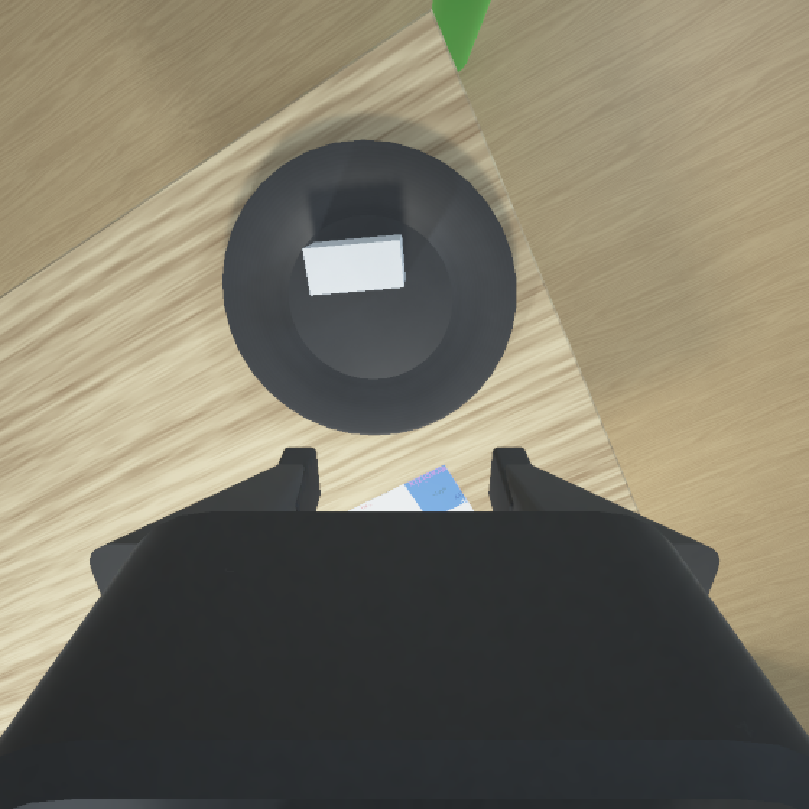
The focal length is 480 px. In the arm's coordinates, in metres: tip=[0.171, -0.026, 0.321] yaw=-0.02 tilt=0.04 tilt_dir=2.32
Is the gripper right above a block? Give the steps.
Block: pixel (354, 265)
Going straight down, the gripper lands at: (414, 277)
Error right in the picture ≈ -0.043 m
Error up in the picture ≈ 0.016 m
Picture right, in the arm's axes = (cos(yaw), sin(yaw)) = (cos(-0.02), sin(-0.02)) = (1.000, -0.020)
Picture up, in the arm's axes = (-sin(yaw), cos(yaw)) = (0.020, 1.000)
Move = error right × picture right + error up × picture up = -0.043 × (1.000, -0.020) + 0.016 × (0.020, 1.000) = (-0.043, 0.017) m
Goal = tip + move = (0.171, -0.026) + (-0.043, 0.017) = (0.128, -0.009) m
Distance to move = √((-0.043)² + 0.017²) = 0.046 m
Lined up (within 0.02 m)? 0.046 ≥ 0.02, so no
